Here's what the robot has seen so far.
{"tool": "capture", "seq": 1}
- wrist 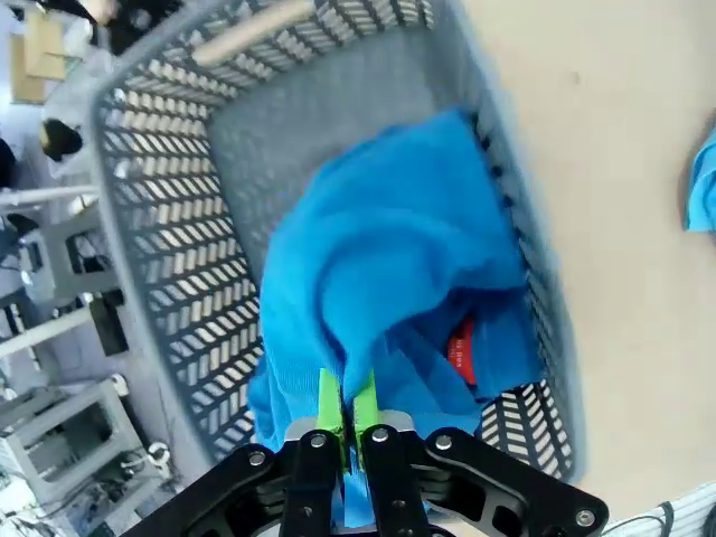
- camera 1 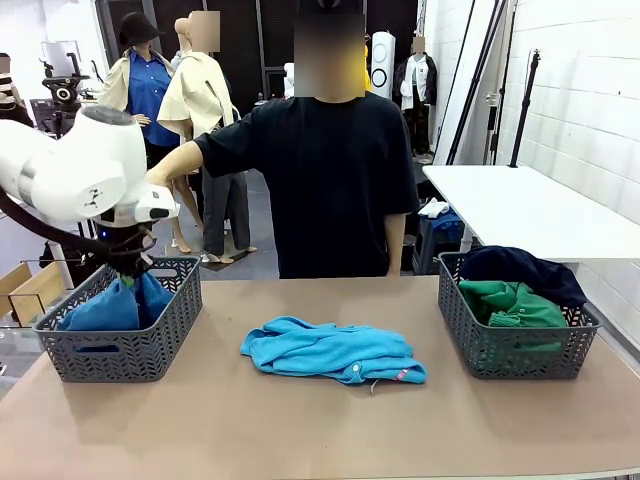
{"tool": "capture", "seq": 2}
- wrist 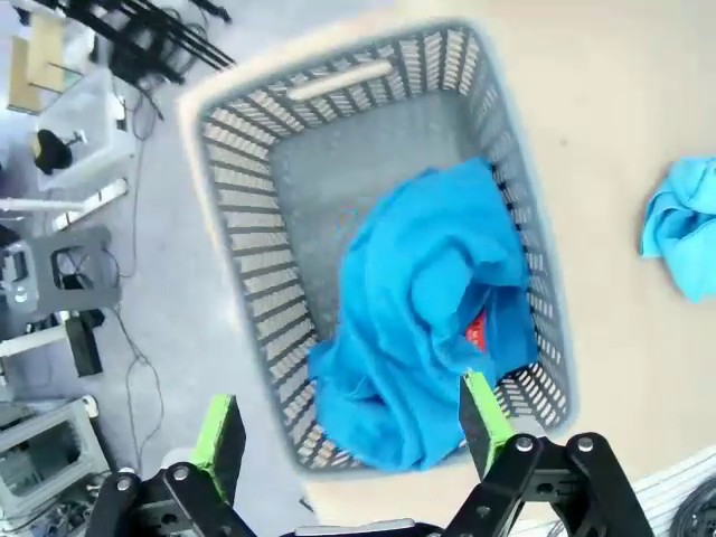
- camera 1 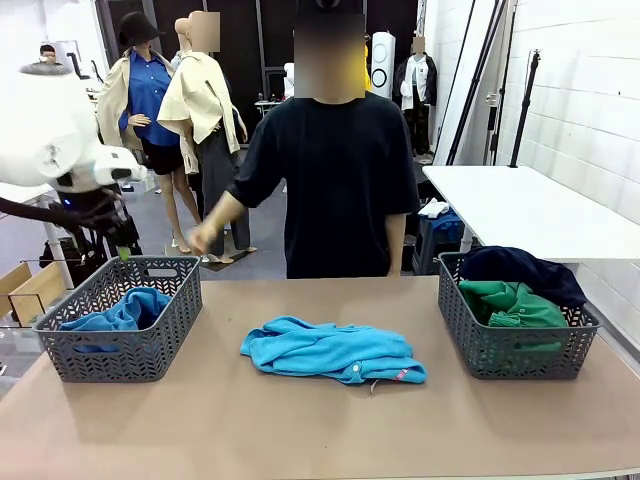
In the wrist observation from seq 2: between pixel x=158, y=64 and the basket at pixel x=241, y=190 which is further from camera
Pixel x=158, y=64
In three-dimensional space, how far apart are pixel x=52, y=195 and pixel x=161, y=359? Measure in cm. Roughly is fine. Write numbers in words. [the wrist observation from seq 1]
One hundred fifty centimetres
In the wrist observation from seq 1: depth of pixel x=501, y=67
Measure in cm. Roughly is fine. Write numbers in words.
Twenty-five centimetres
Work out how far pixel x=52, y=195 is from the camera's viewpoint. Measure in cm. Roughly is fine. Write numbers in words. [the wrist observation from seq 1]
One hundred twenty-three centimetres
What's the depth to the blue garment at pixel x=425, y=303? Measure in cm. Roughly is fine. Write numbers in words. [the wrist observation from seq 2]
Twenty-five centimetres
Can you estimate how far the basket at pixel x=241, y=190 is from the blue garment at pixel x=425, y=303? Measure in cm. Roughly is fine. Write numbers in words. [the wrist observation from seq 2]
Eighteen centimetres
